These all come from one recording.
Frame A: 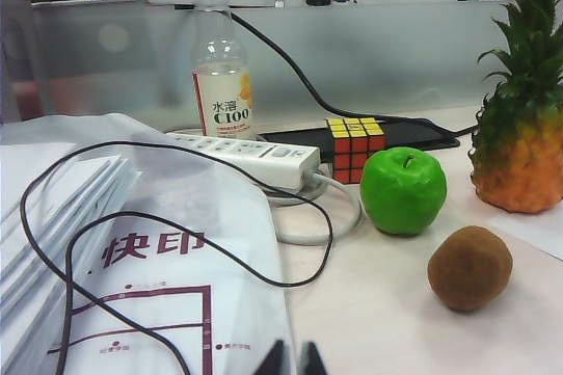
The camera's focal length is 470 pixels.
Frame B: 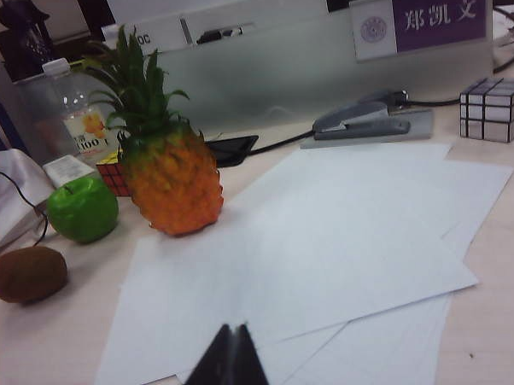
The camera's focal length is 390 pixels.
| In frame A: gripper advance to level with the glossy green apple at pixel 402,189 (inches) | 10.7 |
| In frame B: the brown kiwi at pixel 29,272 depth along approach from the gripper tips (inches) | 8.4 |
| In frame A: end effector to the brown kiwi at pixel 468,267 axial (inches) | 7.2 |
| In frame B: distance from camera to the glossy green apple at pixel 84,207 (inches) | 18.1 |
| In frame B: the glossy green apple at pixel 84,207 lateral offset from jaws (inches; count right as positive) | -8.5 |
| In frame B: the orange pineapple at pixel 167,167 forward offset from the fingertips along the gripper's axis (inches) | 11.1 |
